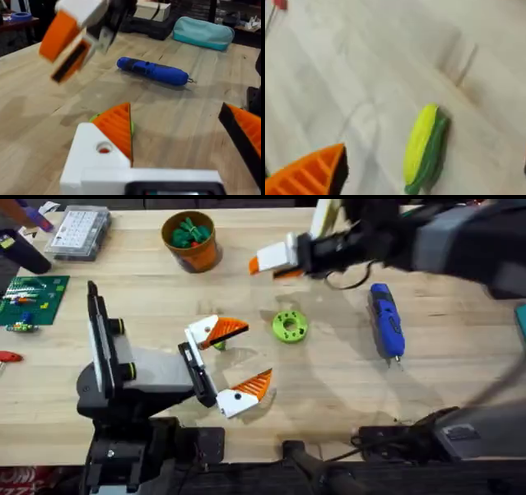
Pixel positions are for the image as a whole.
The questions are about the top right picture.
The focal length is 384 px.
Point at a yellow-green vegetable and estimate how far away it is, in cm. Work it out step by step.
Pixel: (424, 148)
Edges: (407, 146), (444, 154)
Size in pixels = √((444 − 407)² + (154 − 146)²) = 38 px
Real size ≈ 3.9 cm
Distance from the camera = focal length × real size / size in pixels = 384 × 3.9 / 38 = 39.4 cm
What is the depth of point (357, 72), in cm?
51.3
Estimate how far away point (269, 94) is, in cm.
73.3
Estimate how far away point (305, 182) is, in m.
0.145
